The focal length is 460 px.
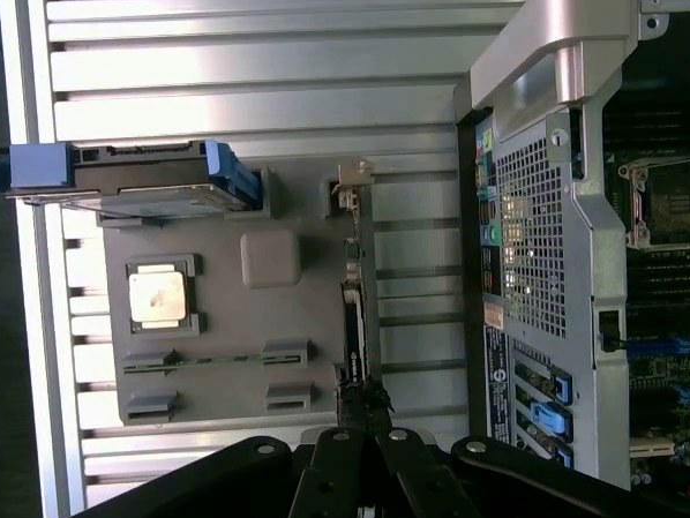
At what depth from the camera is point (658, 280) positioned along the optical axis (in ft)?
1.21

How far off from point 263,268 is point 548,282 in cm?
15.9

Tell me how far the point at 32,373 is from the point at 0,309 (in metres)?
1.14

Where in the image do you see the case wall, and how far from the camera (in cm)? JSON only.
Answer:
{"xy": [545, 210], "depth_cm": 25.9}

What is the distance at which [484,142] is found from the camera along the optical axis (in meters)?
0.34

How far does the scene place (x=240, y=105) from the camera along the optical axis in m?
0.37

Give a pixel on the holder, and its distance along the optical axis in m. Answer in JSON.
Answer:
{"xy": [239, 372], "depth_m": 0.370}

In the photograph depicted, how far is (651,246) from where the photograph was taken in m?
0.37

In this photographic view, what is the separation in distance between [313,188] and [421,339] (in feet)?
0.51

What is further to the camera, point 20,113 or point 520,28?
point 20,113

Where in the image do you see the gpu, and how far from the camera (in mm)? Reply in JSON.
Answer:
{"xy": [354, 291], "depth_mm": 301}

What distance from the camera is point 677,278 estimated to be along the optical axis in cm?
36.8

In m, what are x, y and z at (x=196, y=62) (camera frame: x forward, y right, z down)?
(0.370, -0.121, -0.161)

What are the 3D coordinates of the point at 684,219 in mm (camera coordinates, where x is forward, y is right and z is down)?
(367, 276, -32)

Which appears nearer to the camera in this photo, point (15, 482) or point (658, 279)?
point (658, 279)

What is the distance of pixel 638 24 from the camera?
214mm

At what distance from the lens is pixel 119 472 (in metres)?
0.38

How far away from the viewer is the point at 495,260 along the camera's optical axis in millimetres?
335

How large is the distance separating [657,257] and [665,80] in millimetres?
137

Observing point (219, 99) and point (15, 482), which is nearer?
point (219, 99)
